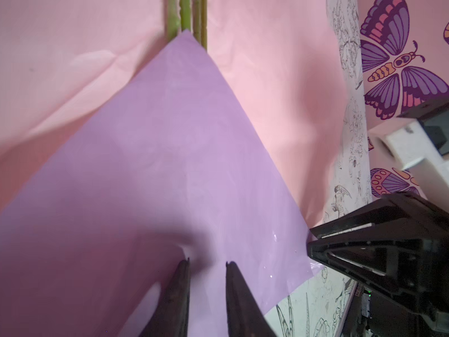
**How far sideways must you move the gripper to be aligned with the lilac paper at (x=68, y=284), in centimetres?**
4.9 centimetres left

